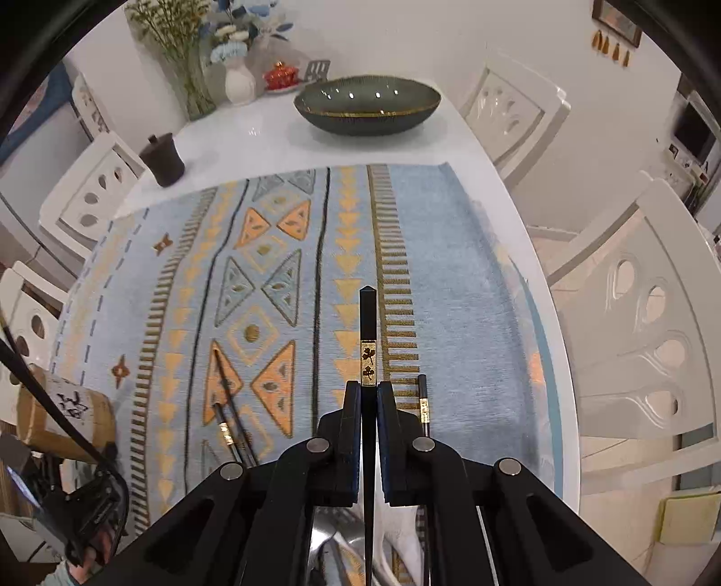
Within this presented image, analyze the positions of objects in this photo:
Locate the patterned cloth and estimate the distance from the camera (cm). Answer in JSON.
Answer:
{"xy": [451, 280], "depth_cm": 26.6}

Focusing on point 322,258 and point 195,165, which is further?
point 195,165

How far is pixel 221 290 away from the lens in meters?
0.28

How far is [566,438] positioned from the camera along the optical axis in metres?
0.20

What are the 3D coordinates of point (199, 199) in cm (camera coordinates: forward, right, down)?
(37.5, -26.8, -19.7)

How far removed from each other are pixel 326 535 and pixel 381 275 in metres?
0.24

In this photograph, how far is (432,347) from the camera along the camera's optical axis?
0.24 meters

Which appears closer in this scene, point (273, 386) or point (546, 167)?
point (273, 386)

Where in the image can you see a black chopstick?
(368, 325)

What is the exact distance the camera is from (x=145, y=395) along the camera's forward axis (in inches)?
9.00

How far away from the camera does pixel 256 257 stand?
0.29m

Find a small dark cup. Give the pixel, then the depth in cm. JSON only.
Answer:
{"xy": [163, 159], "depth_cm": 36.5}

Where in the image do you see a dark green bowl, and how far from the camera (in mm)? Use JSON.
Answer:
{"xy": [367, 106], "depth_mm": 444}

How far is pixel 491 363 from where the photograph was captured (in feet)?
0.74

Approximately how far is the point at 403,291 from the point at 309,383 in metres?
0.12

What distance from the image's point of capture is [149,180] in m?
0.45

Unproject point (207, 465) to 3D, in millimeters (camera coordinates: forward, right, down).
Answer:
(199, -140, 134)

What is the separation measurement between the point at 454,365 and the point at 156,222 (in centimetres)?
50.0

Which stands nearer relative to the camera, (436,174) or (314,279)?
(314,279)

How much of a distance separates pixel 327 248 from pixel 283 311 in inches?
3.31

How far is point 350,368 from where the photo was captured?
234mm
